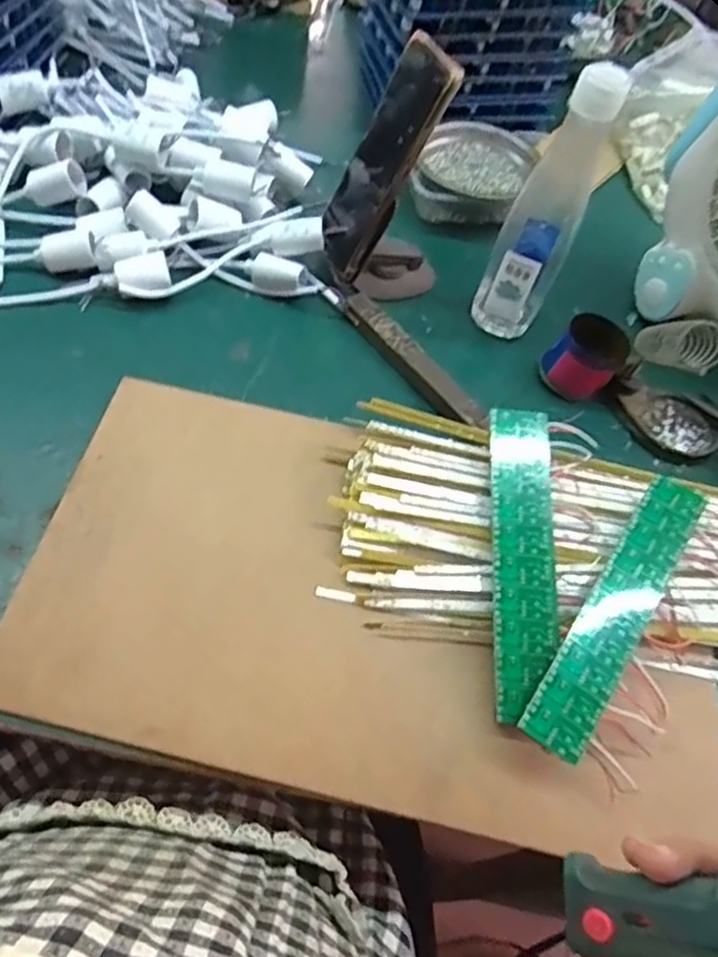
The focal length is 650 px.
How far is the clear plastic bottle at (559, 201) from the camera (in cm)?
48.7
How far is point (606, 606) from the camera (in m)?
0.389
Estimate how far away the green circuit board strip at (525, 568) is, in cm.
40.8
